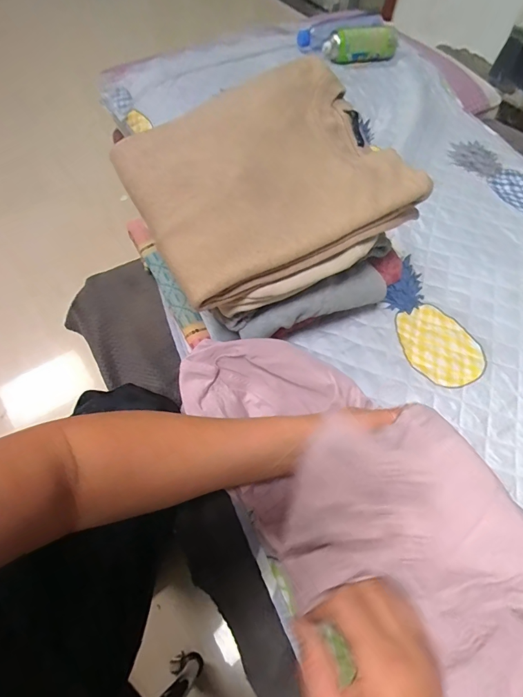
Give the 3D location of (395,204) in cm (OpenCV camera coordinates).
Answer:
(15.3, -16.4, 44.0)

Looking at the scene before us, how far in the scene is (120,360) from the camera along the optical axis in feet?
1.910

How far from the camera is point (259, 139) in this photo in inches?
17.90

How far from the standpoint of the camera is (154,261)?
607 mm

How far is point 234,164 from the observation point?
45.3 cm

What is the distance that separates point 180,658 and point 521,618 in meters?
0.582

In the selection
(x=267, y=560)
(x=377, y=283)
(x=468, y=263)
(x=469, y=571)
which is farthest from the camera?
(x=468, y=263)

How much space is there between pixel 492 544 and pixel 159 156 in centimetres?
56.2

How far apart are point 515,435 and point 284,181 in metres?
0.445

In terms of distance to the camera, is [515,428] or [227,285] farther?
[515,428]

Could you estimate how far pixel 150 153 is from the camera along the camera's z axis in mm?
496

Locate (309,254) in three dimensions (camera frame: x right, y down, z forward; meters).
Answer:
(0.054, -0.106, 0.435)

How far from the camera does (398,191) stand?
437 mm

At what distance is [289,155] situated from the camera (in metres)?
0.452

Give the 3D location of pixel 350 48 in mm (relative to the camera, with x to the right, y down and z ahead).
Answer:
(238, -806, 1035)

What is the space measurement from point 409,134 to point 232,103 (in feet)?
1.829

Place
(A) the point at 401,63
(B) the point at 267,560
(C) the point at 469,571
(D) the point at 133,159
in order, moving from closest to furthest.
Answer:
(C) the point at 469,571 < (B) the point at 267,560 < (D) the point at 133,159 < (A) the point at 401,63

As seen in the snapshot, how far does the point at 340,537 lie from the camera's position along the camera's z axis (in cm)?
26.1

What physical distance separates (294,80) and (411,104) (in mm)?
620

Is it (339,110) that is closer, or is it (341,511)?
(341,511)

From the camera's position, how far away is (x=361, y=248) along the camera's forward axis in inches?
18.05

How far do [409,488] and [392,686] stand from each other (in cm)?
10.8

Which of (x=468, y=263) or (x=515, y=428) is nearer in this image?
(x=515, y=428)
